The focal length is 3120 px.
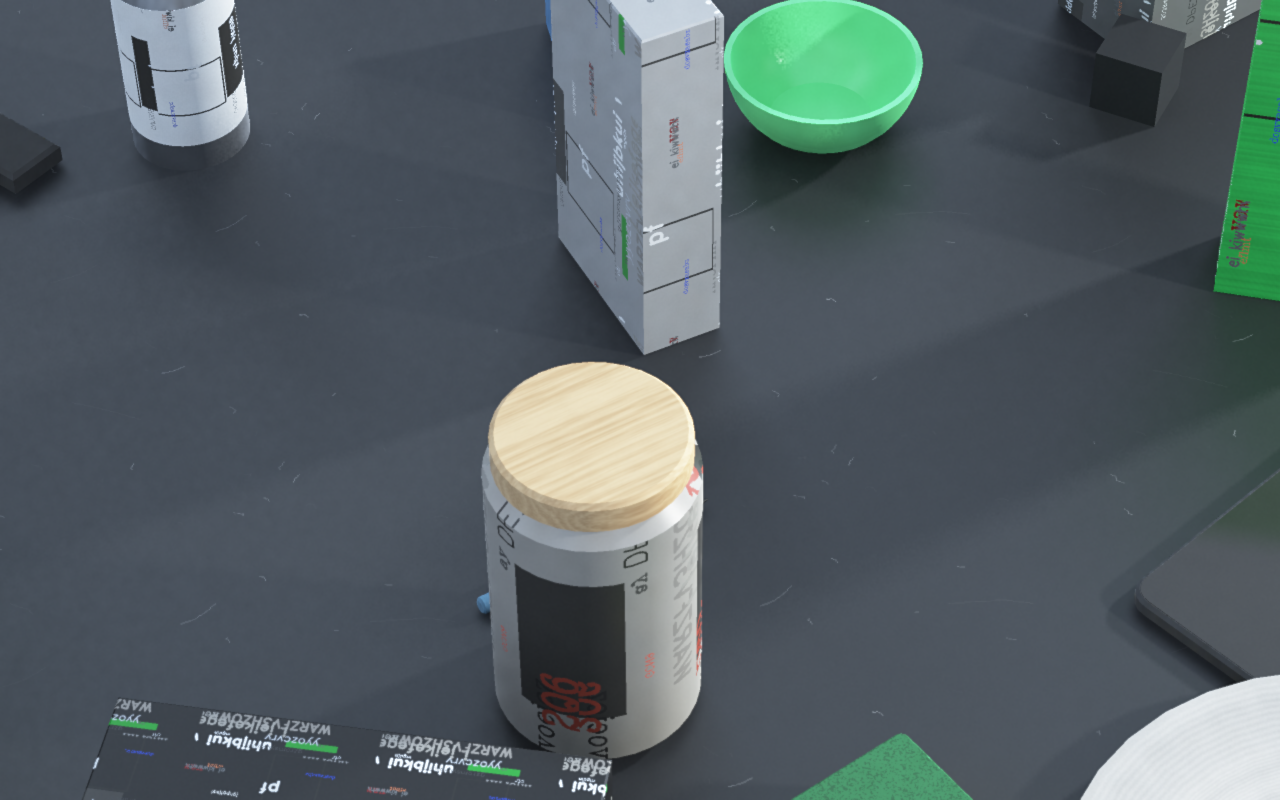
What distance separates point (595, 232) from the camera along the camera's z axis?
136.6 cm

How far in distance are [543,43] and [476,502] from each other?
0.991 feet

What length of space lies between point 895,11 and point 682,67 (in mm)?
298

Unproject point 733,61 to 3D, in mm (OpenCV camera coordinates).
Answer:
(44, -158, 1454)

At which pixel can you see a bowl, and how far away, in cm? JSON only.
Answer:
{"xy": [822, 73], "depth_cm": 148.5}

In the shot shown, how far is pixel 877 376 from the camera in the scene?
53.27 inches

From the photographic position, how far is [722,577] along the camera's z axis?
1.273 meters

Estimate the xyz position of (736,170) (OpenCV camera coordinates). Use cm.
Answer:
(4.5, -10.6, 144.8)

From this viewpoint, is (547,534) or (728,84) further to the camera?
(728,84)

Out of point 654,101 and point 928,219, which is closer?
point 654,101

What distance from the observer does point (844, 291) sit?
139.0 centimetres

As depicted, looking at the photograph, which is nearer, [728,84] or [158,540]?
[158,540]

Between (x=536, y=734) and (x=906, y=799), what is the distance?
0.149 metres

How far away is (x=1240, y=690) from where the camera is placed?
47.68 inches

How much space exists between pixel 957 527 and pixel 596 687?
19.9 centimetres

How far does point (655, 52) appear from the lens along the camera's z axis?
1245mm

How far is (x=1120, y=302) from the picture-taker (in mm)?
1384

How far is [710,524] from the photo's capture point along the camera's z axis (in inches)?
50.92

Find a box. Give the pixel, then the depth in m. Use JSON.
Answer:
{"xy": [642, 158], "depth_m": 1.281}
